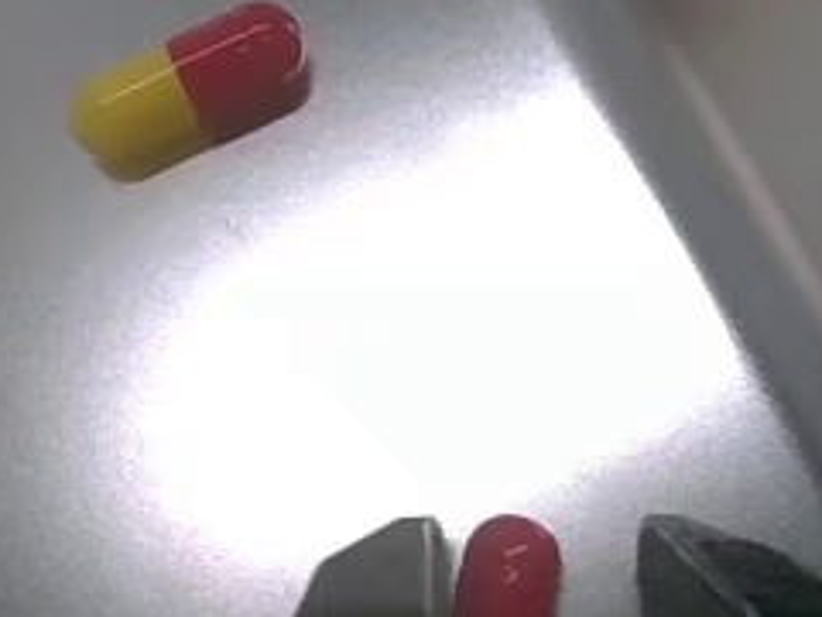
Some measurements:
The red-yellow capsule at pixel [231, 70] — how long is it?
0.020 m
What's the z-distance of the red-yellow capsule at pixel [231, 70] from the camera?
0.112 m
